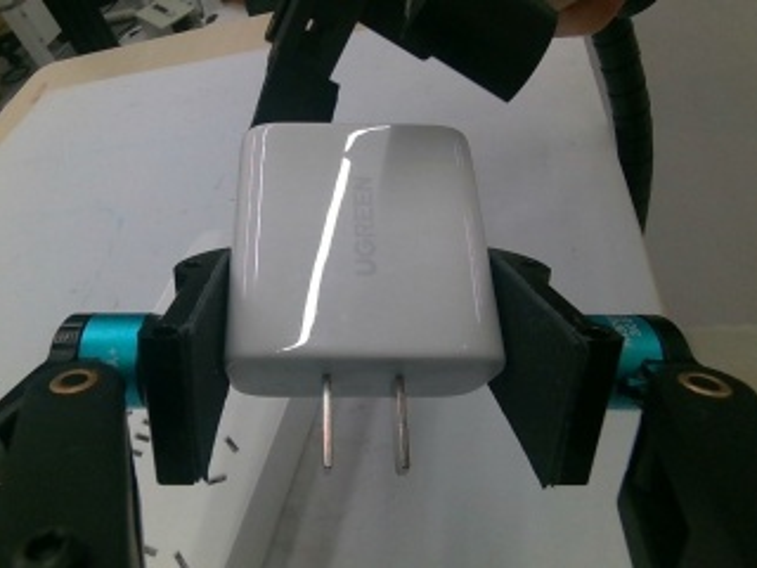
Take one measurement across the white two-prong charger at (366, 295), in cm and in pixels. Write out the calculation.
Actual size ~ 4.2 cm
Endpoints: (230, 295), (493, 295)
Size in the image = 493 - 230 = 263 px
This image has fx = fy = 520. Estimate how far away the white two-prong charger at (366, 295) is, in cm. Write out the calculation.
Depth = focal length * actual size / size in the image = 520 * 4.2 / 263 = 8.3 cm
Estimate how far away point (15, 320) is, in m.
0.321
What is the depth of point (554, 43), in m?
0.346
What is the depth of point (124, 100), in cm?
47.2
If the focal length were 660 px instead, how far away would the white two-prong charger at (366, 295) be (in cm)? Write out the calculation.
Depth = focal length * actual size / size in the image = 660 * 4.2 / 263 = 10.5 cm
